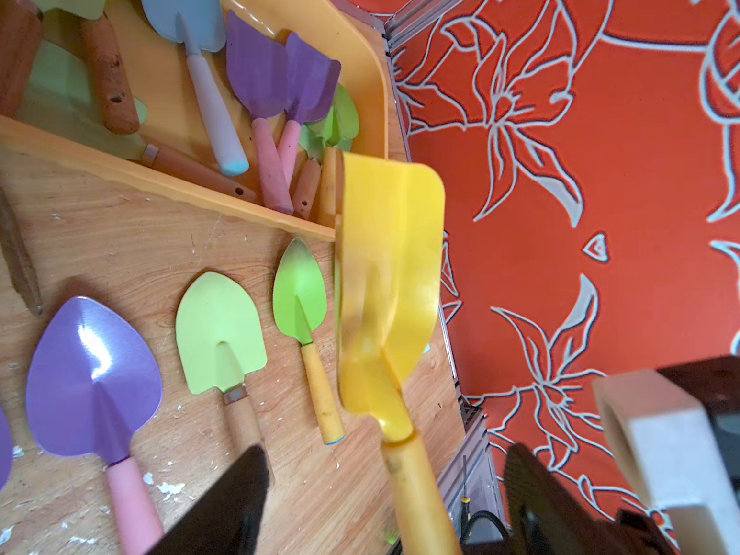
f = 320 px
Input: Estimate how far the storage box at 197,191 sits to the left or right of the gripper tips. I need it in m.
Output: Something like 0.134m left.
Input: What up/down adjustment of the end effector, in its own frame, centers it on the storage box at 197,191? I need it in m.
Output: Shift 0.035m up.
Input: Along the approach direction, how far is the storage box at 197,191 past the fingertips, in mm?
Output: Estimated 172mm.
